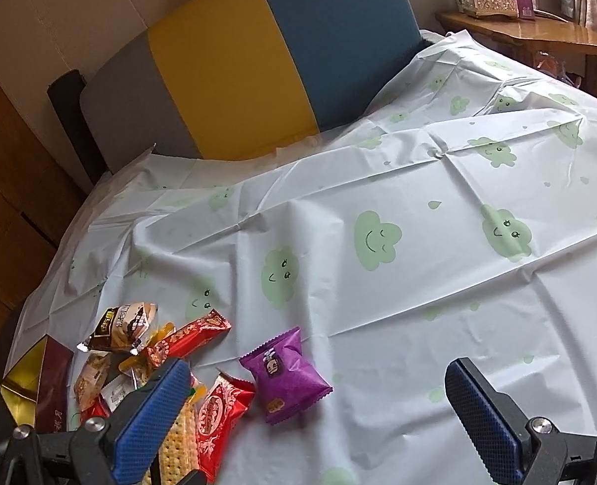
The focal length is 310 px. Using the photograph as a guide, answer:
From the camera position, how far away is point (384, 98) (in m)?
0.728

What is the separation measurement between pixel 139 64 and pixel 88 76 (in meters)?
0.418

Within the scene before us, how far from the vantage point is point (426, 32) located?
70.0cm

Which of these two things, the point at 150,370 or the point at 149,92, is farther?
the point at 149,92

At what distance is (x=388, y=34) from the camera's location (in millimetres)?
671

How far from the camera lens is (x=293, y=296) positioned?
26.6cm

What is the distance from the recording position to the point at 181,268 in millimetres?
346

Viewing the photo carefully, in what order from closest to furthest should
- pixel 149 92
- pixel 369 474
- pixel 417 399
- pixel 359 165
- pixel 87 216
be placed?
1. pixel 369 474
2. pixel 417 399
3. pixel 359 165
4. pixel 87 216
5. pixel 149 92

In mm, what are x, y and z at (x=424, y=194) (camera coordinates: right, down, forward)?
(126, -50, 288)

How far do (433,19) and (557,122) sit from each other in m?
0.866

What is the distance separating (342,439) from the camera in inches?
6.77

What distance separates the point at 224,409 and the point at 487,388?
188 millimetres

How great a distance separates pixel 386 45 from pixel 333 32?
0.147m

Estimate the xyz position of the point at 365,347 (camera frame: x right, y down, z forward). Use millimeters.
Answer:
(49, 77, 212)

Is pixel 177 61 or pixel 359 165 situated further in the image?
pixel 177 61

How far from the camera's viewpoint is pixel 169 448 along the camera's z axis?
175mm

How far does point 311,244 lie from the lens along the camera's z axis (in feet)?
0.970

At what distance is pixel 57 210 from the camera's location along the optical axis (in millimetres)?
1132

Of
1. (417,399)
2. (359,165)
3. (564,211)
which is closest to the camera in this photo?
(417,399)

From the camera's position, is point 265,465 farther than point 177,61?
No

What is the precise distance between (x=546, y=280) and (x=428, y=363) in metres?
0.121

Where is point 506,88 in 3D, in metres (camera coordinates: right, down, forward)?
(0.356, -0.284, 0.394)

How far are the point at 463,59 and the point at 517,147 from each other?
394mm
